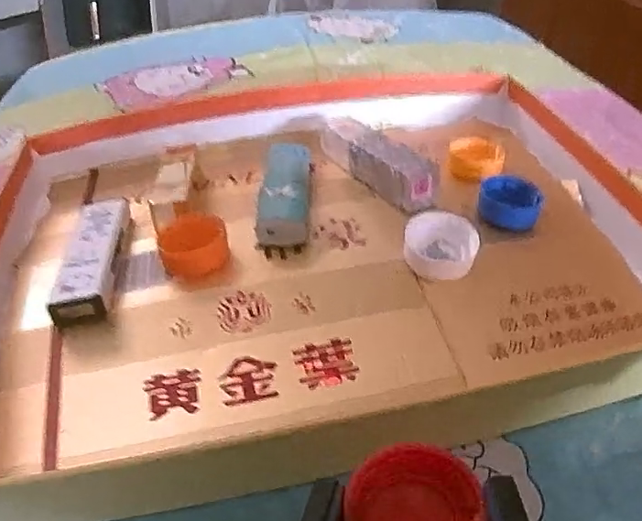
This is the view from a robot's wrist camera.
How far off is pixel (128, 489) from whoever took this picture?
14.2 centimetres
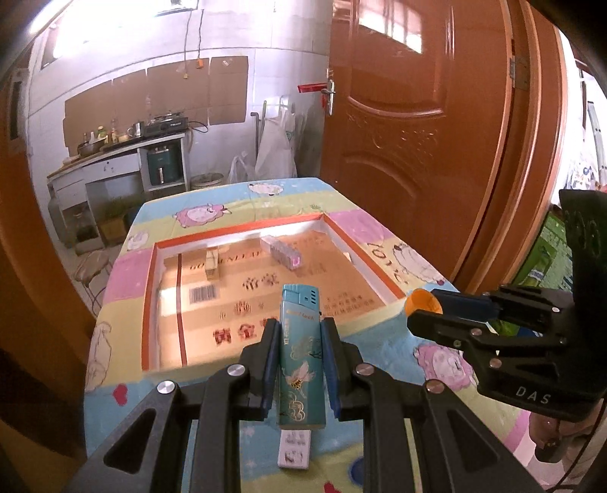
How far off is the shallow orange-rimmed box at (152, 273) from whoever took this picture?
27.5 centimetres
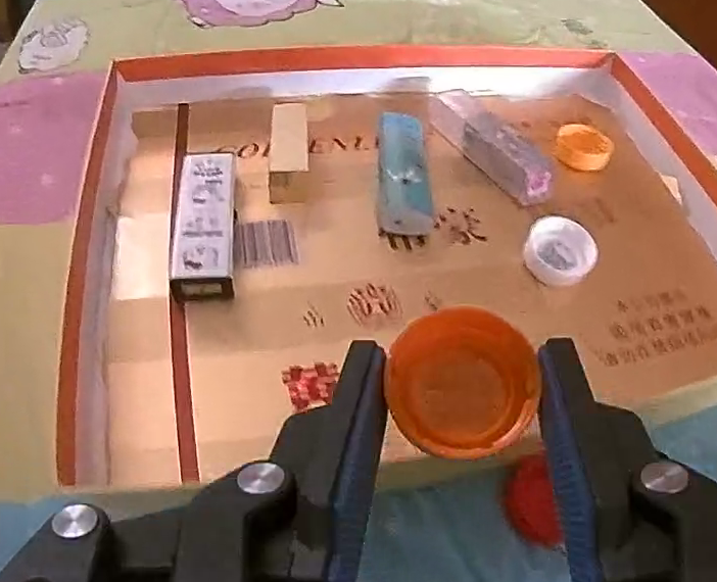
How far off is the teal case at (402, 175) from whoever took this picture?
27.9 centimetres
